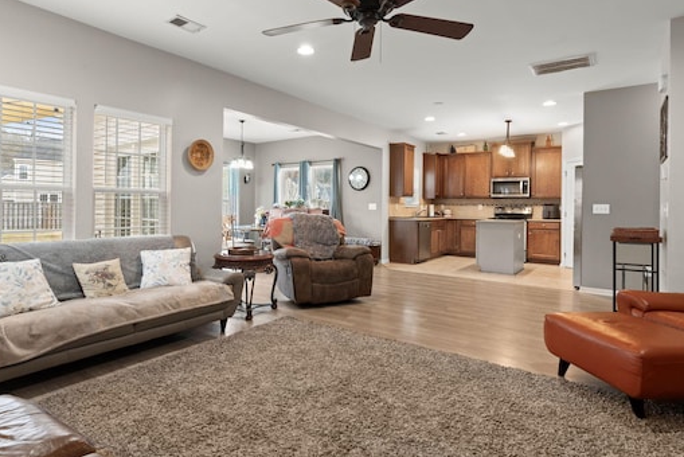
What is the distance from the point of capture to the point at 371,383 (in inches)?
111

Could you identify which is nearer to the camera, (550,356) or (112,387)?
(112,387)

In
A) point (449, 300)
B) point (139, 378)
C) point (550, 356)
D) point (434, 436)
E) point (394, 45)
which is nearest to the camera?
point (434, 436)

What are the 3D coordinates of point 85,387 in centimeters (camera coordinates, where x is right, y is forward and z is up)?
(-164, 259, -101)

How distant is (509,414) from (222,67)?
433cm

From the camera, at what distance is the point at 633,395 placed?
2407 millimetres

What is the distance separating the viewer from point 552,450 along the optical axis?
6.99 ft

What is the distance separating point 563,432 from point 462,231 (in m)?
7.90

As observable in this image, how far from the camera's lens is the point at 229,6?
3.23 metres

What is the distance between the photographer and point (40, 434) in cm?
132

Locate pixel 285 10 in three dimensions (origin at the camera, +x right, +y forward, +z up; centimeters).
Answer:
(-47, 332, 181)

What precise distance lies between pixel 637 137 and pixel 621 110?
16.1 inches

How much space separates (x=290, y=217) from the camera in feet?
17.7

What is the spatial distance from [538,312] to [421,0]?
11.7ft

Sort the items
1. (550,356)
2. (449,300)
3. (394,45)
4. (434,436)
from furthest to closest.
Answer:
(449,300) → (394,45) → (550,356) → (434,436)

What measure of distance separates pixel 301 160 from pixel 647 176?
647 centimetres

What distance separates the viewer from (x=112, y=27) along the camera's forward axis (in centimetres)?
356

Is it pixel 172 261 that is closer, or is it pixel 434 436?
pixel 434 436

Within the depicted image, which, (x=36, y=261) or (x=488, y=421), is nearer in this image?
(x=488, y=421)

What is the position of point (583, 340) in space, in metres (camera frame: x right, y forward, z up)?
(1.48, 2.74, -0.69)

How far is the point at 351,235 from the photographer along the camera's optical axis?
9106 mm

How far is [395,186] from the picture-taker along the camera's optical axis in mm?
8762

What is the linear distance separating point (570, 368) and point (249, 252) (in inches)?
120
